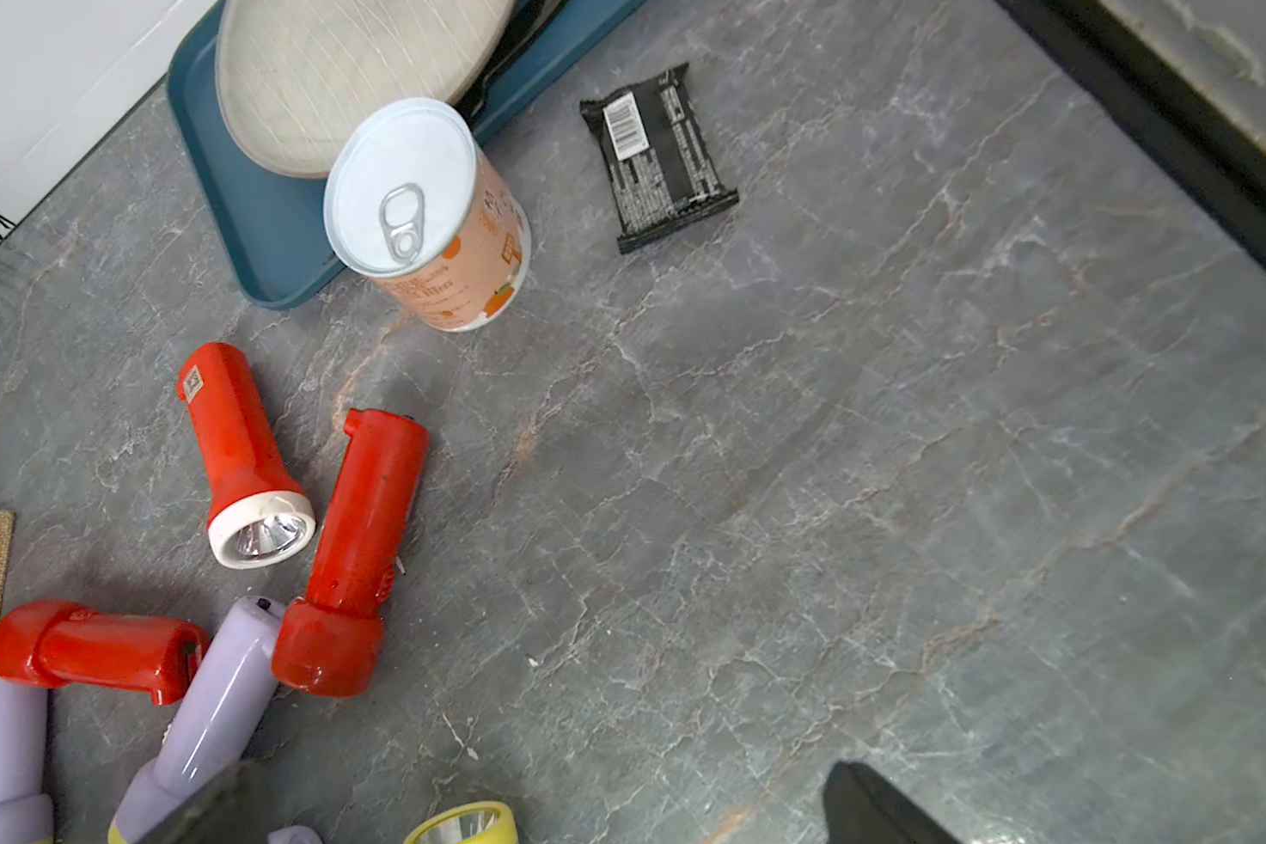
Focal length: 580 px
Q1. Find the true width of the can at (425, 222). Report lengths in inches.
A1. The can at (425, 222): about 2.9 in.

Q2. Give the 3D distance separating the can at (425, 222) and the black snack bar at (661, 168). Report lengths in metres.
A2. Close to 0.107 m.

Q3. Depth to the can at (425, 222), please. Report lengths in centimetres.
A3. About 23.9 cm from the camera.

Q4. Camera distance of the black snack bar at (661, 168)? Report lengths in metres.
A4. Its depth is about 0.257 m.

